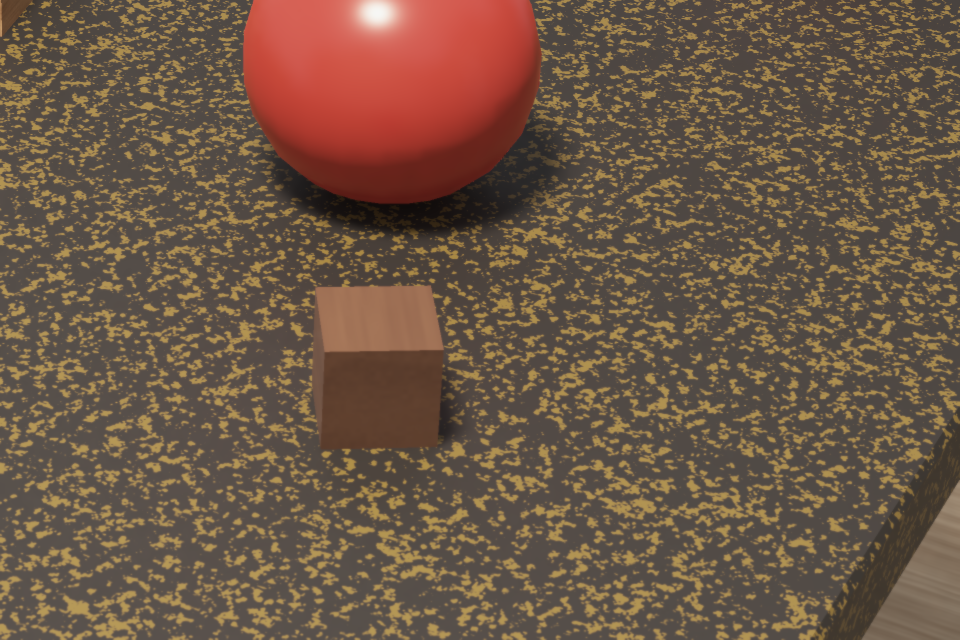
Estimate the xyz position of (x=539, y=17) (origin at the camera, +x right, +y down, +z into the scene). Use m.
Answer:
(0.019, -0.097, 0.942)

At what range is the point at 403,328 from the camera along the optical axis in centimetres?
73.1

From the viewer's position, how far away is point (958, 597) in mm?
2201

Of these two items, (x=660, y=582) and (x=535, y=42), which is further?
(x=535, y=42)

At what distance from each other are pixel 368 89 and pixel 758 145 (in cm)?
14.5

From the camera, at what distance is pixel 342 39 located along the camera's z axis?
790 mm

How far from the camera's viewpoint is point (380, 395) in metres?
0.729

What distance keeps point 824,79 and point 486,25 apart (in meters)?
0.160

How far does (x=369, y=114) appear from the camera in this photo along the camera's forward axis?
79.2cm

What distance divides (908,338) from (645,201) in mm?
94

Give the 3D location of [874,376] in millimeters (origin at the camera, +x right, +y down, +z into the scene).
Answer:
(104, 15, 779)

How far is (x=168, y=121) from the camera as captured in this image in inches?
34.26

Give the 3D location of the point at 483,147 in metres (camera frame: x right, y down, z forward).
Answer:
(0.001, -0.047, 0.809)

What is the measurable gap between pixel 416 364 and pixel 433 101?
0.097 meters

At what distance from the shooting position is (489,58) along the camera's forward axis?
798 mm

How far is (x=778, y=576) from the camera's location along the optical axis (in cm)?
70.4

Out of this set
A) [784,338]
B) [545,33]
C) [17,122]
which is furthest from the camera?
[545,33]

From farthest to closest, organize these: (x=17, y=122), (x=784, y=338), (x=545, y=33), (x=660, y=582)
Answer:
(x=545, y=33) → (x=17, y=122) → (x=784, y=338) → (x=660, y=582)

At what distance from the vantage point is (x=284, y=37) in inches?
31.46

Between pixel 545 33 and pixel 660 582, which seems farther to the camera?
pixel 545 33

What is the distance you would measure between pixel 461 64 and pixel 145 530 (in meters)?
0.167

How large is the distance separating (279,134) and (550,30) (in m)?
0.151

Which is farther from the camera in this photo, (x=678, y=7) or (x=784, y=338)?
(x=678, y=7)
